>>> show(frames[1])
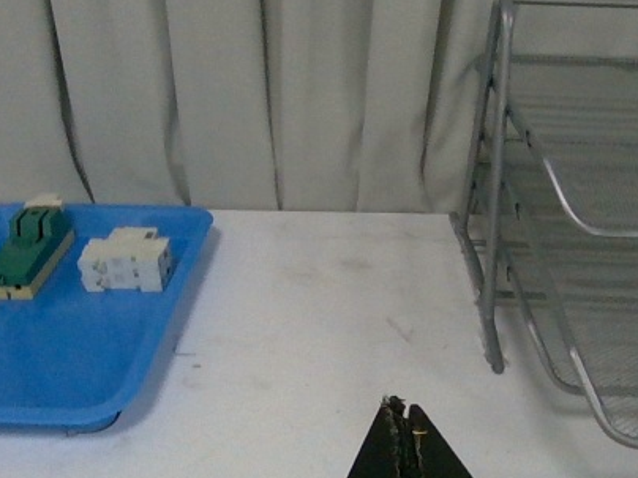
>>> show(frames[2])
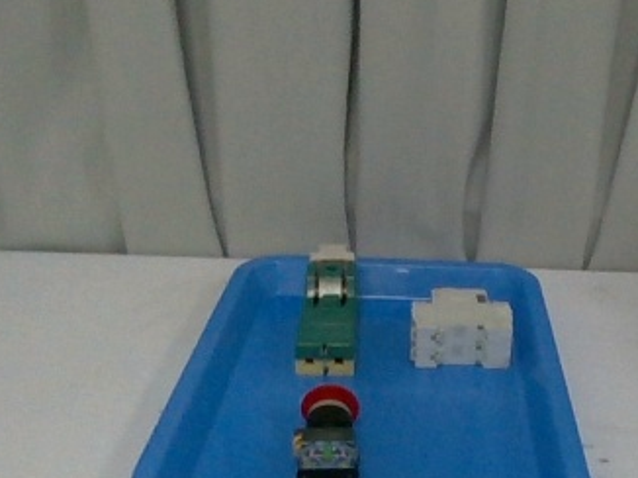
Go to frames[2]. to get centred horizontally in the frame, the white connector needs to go left.
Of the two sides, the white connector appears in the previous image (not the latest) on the left.
